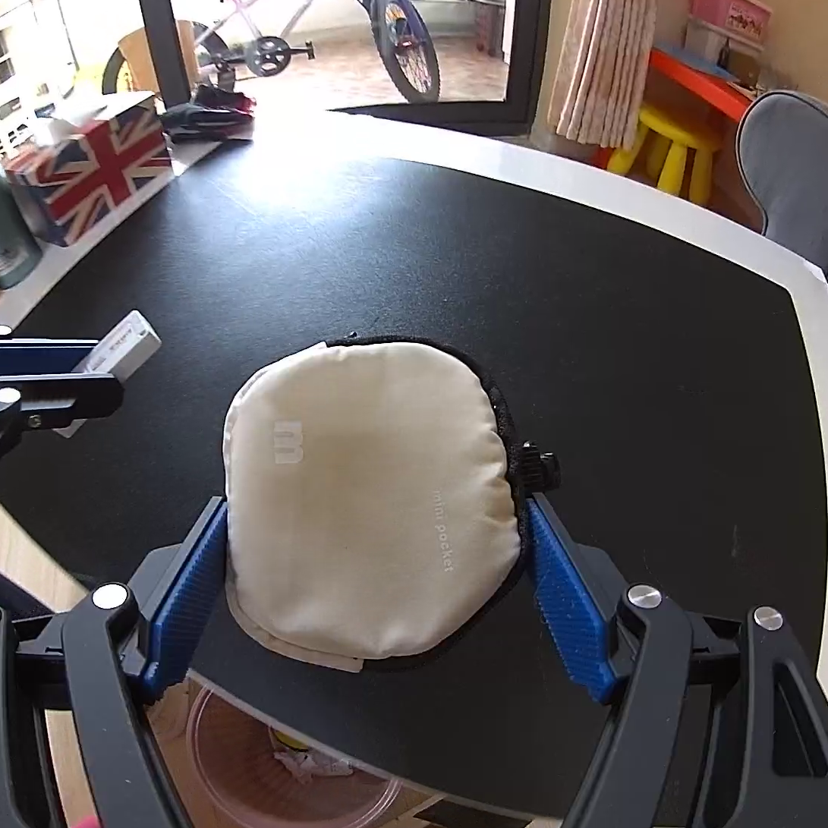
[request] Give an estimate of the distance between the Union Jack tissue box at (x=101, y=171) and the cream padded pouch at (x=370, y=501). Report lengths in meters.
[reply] They're about 0.455 m apart.
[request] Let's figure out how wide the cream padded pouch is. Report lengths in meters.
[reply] My estimate is 0.068 m.
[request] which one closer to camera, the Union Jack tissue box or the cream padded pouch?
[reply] The cream padded pouch is the nearer one.
